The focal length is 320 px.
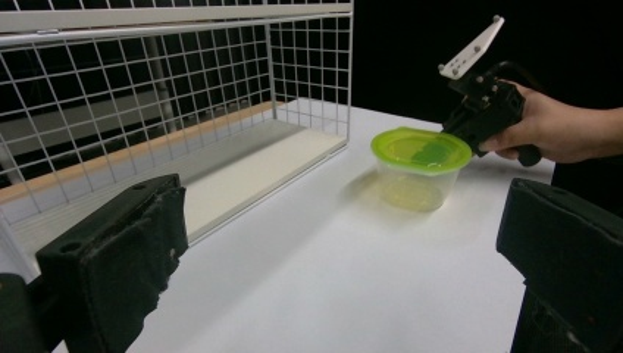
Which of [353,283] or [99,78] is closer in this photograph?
[353,283]

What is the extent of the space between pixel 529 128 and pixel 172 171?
1.407 feet

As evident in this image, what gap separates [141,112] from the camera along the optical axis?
1.555 ft

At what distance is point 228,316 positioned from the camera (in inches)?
9.31

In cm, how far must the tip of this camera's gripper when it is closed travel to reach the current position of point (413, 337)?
16.0

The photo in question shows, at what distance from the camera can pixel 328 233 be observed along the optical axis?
319mm

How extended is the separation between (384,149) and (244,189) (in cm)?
16.6

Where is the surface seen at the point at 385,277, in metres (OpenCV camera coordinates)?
(0.062, 0.084, 0.268)

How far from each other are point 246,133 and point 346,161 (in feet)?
0.574

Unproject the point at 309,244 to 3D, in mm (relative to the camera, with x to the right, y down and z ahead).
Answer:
(-2, 65, 305)

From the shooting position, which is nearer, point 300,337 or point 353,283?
point 300,337

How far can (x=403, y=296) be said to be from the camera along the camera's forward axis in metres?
0.250

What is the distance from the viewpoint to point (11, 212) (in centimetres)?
34.8

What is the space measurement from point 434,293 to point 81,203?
36.7 cm

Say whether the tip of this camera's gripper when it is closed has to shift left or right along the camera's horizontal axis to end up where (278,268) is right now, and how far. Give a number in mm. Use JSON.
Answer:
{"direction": "left", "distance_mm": 39}

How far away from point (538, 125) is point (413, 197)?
0.164 meters

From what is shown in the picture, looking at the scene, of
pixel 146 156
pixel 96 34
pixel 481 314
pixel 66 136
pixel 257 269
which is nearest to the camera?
pixel 96 34

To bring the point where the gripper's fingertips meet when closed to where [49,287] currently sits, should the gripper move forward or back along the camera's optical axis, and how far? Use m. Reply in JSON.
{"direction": "back", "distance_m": 0.059}

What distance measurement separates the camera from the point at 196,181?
1.263 ft

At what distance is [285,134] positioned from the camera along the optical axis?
0.510 m

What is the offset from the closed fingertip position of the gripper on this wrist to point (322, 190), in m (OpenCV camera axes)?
(0.004, 0.009, 0.276)

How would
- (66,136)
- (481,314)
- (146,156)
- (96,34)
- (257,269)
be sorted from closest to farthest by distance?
(96,34)
(481,314)
(257,269)
(66,136)
(146,156)

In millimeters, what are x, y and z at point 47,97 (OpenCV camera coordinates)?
(-326, -97, 390)

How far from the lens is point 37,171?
16.45 inches

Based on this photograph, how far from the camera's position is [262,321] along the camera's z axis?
9.17 inches

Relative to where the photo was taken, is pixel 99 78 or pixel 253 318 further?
pixel 99 78

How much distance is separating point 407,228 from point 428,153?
0.099 meters
